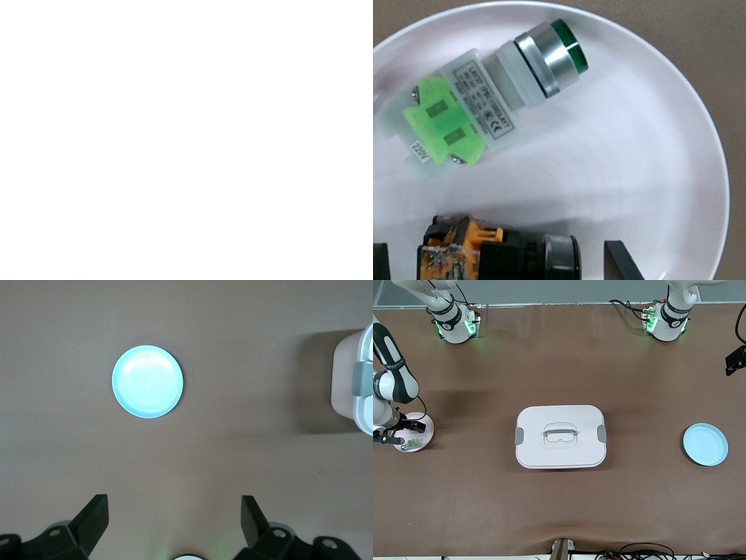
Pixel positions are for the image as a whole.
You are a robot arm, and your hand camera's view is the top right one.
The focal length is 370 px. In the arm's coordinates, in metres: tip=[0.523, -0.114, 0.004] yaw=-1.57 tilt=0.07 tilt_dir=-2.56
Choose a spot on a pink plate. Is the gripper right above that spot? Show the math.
Pink plate: at (659, 172)
Spot straight below the gripper: (496, 248)
Gap right in the image ~ 0.076 m
Gap up in the image ~ 0.032 m
Image right, in the arm's axes = (cos(yaw), sin(yaw)) = (cos(-1.57), sin(-1.57)) = (0.001, -1.000)
Image up, in the arm's axes = (-sin(yaw), cos(yaw)) = (1.000, 0.001)
Move = gap right * image right + gap up * image up = 0.076 * (0.001, -1.000) + 0.032 * (1.000, 0.001) = (0.032, -0.076) m
New position = tip + move = (0.523, -0.114) + (0.032, -0.076) = (0.555, -0.190) m
Distance to move = sqrt(0.032**2 + (-0.076)**2) = 0.082 m
Lined up (within 0.02 m)? 0.082 >= 0.02, so no
